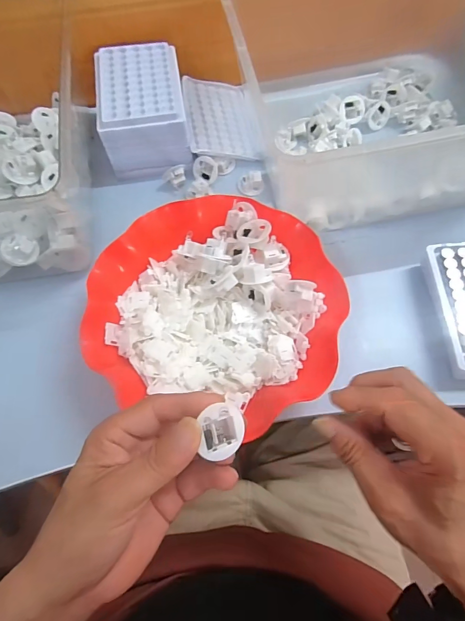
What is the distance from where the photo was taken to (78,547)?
195mm

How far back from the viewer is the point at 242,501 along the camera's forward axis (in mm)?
427

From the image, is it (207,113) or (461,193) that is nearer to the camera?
(461,193)

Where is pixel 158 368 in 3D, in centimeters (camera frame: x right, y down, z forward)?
(-6.3, 4.9, 31.5)

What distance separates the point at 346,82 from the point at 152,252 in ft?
1.219

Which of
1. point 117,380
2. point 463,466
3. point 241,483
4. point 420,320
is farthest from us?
point 241,483

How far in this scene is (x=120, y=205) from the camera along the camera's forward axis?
17.62 inches

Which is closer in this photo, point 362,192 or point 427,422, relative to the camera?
point 427,422

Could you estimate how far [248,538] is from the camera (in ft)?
1.266

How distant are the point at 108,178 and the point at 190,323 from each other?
0.259m

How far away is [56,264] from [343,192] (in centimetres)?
31.6

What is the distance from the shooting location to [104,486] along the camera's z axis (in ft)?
0.657

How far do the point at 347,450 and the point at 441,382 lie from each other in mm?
180

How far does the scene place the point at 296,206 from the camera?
0.411 metres

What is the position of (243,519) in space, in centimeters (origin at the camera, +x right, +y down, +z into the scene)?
(1.2, 23.6, 42.0)

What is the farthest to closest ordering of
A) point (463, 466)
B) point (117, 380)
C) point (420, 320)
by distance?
point (420, 320) > point (117, 380) > point (463, 466)

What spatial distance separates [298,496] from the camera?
419 millimetres

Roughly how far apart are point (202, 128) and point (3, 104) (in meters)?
0.276

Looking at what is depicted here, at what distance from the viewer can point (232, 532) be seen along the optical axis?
393 mm

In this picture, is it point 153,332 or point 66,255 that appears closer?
point 153,332

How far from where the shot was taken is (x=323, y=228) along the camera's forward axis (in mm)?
416

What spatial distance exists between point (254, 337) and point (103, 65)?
368mm

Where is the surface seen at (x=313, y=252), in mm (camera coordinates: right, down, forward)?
(76, -55, 349)
